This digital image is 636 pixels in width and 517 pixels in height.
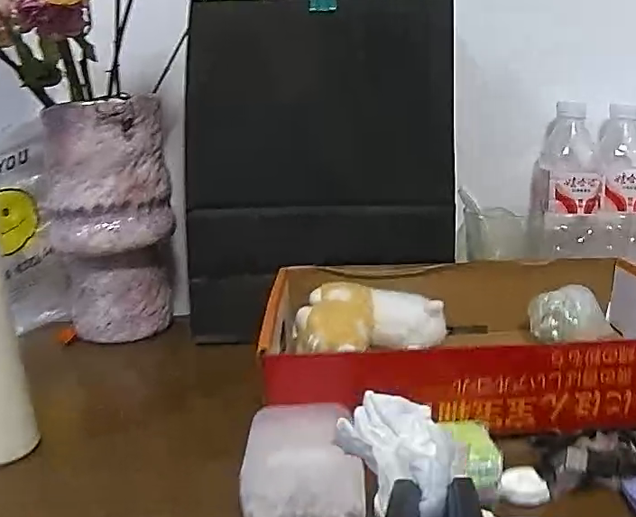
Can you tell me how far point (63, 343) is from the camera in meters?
0.668

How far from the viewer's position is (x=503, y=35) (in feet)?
2.262

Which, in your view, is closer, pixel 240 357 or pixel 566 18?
pixel 240 357

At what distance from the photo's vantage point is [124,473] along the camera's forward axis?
0.412 m

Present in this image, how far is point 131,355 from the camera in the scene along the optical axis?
0.628 meters

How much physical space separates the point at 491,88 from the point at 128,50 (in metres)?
0.401

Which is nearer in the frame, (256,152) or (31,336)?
(256,152)

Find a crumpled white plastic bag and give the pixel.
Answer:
[405, 440]

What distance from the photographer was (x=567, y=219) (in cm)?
67.7

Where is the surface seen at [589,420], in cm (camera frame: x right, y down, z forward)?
(17.9, 10.7, 41.2)

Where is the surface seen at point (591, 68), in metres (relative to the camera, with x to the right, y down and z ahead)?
(0.297, -0.221, 0.691)

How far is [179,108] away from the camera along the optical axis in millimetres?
694

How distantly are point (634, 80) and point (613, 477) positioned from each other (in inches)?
20.35

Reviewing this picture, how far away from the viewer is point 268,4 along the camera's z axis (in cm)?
60.6

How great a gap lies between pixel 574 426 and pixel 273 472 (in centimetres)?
20.9

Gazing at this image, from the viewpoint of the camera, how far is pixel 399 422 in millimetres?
175

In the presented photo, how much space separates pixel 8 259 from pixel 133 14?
29.5 cm

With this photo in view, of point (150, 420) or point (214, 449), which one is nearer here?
point (214, 449)
